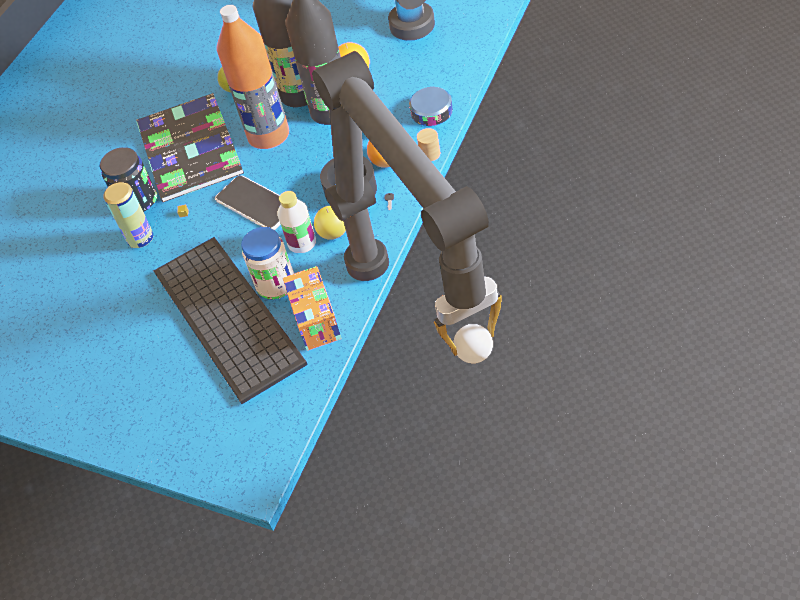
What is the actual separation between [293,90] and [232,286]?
482 mm

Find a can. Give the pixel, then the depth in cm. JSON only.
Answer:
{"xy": [431, 106], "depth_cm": 212.3}

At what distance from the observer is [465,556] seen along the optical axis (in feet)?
7.68

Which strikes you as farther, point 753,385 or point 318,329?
point 753,385

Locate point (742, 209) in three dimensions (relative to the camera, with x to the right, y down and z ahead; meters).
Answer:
(0.898, -0.237, 2.813)

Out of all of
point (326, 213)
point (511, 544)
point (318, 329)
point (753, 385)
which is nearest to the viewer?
point (318, 329)

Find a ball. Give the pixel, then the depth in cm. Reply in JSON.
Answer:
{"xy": [473, 343], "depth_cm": 152.6}

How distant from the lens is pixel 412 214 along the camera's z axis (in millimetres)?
2006

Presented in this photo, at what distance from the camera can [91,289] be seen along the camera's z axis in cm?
200.2

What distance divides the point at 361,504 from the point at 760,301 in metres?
1.09

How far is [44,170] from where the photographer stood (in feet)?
7.27

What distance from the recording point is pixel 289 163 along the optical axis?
6.992 feet

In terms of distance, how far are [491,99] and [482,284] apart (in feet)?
6.08

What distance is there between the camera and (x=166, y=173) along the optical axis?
7.036 ft

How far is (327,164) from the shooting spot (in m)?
2.05

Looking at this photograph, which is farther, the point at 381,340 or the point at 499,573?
the point at 381,340

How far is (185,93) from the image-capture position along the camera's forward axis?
230.2 cm

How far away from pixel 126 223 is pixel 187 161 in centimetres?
23.2

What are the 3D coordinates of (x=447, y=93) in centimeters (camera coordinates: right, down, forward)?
(9.5, -41.2, 213.9)
